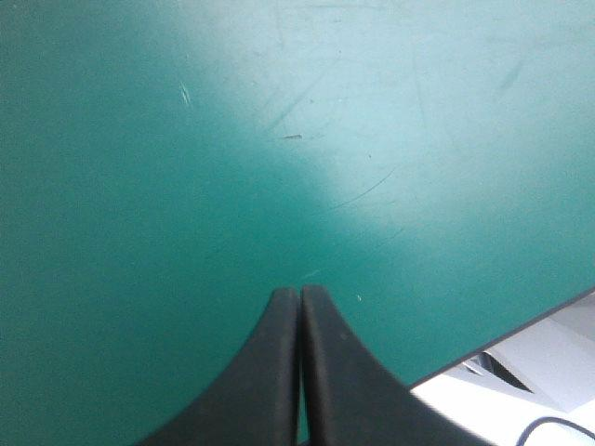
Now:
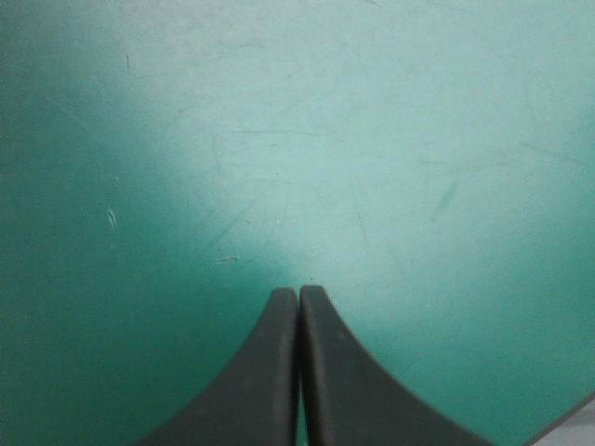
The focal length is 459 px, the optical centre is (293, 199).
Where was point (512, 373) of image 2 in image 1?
[555, 246]
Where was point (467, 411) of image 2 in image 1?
[507, 277]
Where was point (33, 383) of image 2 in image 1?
[127, 237]
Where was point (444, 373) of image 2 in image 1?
[490, 243]
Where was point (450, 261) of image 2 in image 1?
[507, 141]
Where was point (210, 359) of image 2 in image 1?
[276, 223]
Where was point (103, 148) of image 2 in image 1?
[173, 25]
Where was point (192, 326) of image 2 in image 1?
[261, 195]
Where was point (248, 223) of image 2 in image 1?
[311, 102]
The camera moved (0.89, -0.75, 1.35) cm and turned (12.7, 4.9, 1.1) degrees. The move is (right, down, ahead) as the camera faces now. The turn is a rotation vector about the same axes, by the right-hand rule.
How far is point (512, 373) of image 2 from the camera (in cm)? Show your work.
Same point in image 1: (555, 246)
Lens distortion: small
With the camera's turn undone = (555, 246) rotated by (-12.7, -4.9, -1.1) degrees = (518, 344)
Disparity in y = 344 − 373 = -29 px
Pixels from centre = 344 − 199 = 145 px
Depth = (focal length × move down − pixels from centre × move ahead) / disparity = (459 × (-0.75) − 145 × 1.35) / (-29) = (-344.25 − 195.75) / (-29) = -540 / (-29) = 18.6 cm
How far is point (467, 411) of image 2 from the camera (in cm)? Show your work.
Same point in image 1: (507, 277)
Lens distortion: small
With the camera's turn undone = (507, 277) rotated by (-12.7, -4.9, -1.1) degrees = (475, 379)
Disparity in y = 379 − 411 = -32 px
Pixels from centre = 379 − 199 = 180 px
Depth = (focal length × move down − pixels from centre × move ahead) / disparity = (459 × (-0.75) − 180 × 1.35) / (-32) = (-344.25 − 243) / (-32) = -587.25 / (-32) = 18.4 cm
